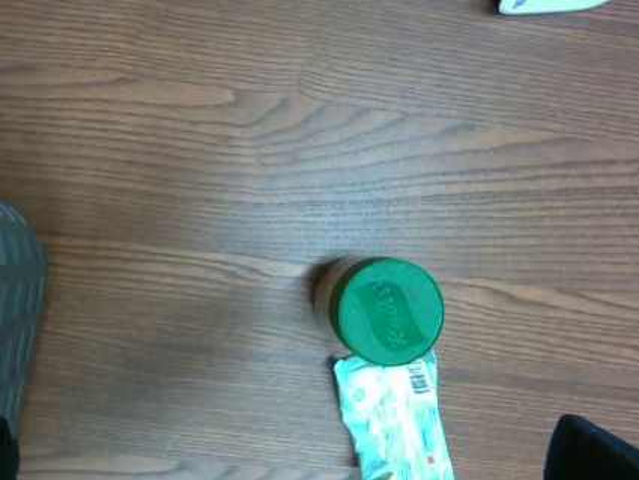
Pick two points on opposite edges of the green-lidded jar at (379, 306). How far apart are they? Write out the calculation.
Physical size ≈ 6.3 cm
Endpoints: (379, 258), (379, 363)
Size in pixels = 363 − 258 = 105 px
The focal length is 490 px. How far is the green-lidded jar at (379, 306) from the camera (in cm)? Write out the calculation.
Depth = focal length × physical size ÷ size in pixels = 490 × 6.3 ÷ 105 = 29.4 cm
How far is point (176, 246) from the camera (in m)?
0.368
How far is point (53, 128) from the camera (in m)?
0.359
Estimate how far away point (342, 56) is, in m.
0.369
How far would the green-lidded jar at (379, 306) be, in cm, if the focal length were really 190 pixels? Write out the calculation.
Depth = focal length × physical size ÷ size in pixels = 190 × 6.3 ÷ 105 = 11.4 cm
